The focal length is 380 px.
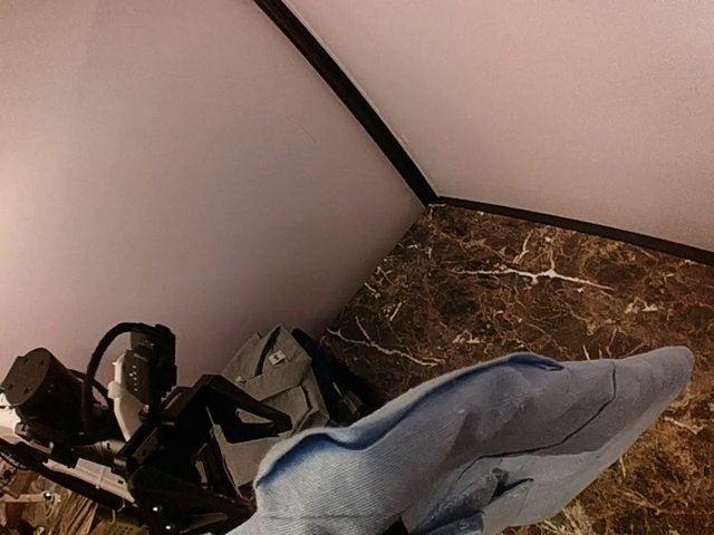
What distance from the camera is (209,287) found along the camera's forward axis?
0.682 meters

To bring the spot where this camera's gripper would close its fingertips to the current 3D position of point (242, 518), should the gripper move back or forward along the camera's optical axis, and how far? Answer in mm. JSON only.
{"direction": "forward", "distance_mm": 104}

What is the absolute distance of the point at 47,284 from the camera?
1.740 ft

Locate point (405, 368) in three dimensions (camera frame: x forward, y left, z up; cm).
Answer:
(56.6, -8.9, -15.3)

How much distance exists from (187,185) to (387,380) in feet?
1.542

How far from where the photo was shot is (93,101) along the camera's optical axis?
0.502 m

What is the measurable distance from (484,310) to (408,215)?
0.376 meters

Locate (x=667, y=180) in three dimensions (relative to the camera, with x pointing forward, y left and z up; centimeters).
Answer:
(34.0, -38.7, 10.7)

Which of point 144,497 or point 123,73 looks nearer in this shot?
point 144,497

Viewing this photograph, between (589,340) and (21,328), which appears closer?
(589,340)

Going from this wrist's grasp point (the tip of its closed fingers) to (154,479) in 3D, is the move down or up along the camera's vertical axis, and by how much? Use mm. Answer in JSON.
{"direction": "down", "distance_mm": 83}

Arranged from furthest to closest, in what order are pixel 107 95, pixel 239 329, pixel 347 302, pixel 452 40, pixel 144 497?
pixel 347 302
pixel 239 329
pixel 107 95
pixel 452 40
pixel 144 497

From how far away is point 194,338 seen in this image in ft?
2.264

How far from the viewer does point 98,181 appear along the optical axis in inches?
21.34

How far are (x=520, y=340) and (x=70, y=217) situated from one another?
0.726 meters

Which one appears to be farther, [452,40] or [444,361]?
[444,361]

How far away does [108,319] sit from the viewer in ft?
1.971

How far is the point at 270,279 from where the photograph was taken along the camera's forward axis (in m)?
0.737

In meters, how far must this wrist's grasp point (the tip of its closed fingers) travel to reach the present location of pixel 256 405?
0.218

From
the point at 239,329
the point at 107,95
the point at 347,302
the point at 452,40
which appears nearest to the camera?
the point at 452,40

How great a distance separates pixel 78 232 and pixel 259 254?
0.342 metres

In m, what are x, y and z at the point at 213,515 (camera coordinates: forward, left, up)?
(0.205, 0.088, -0.163)

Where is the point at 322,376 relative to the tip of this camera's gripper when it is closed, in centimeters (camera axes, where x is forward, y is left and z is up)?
(43.6, 3.4, -10.2)

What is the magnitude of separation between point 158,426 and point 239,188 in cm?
49.9

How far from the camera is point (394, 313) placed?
66.1cm

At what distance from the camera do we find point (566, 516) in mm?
288

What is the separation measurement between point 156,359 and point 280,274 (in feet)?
1.717
